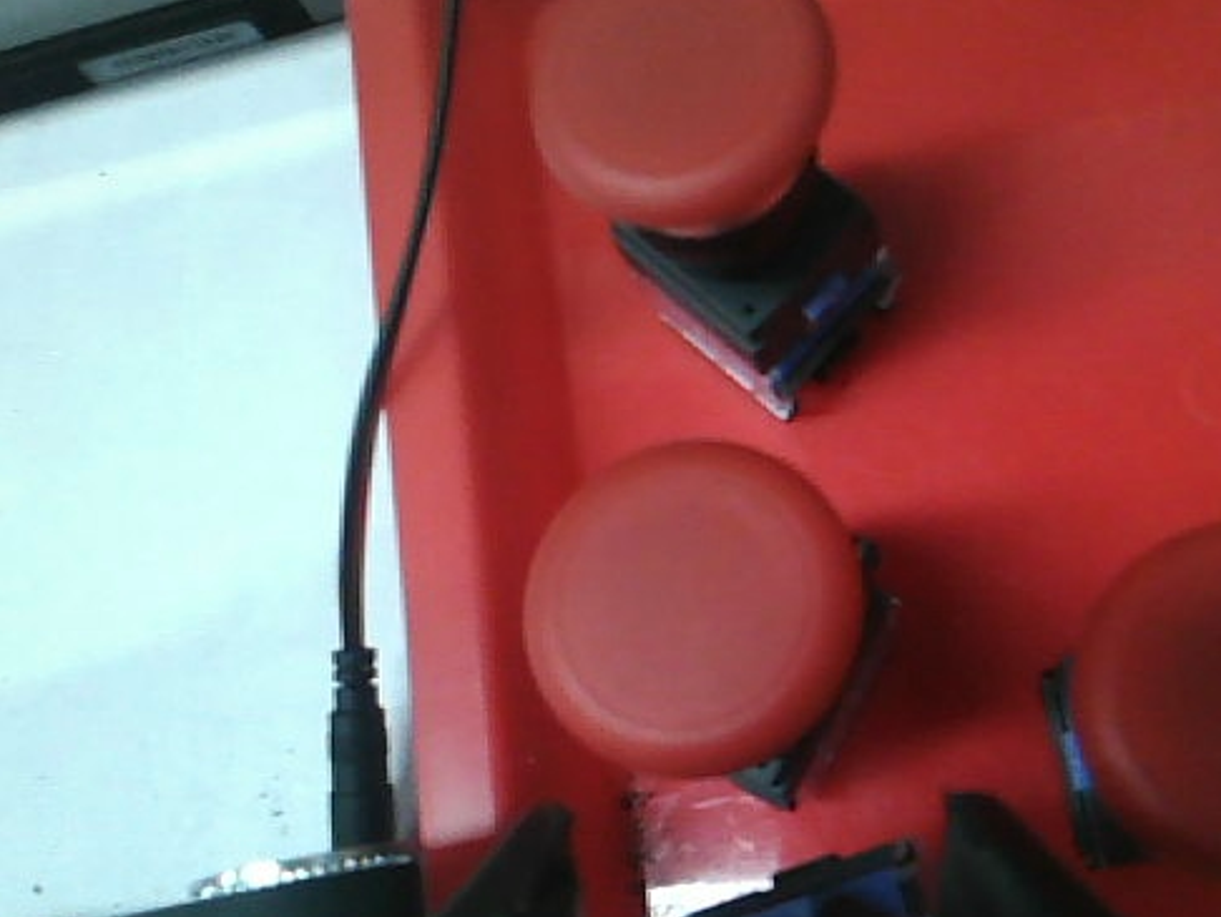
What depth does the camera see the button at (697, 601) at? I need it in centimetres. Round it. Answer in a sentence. The range from the camera to the button at (697, 601) is 14 centimetres.
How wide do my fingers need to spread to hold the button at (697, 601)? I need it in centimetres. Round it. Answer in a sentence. Edge to edge, the button at (697, 601) spans 4 centimetres.
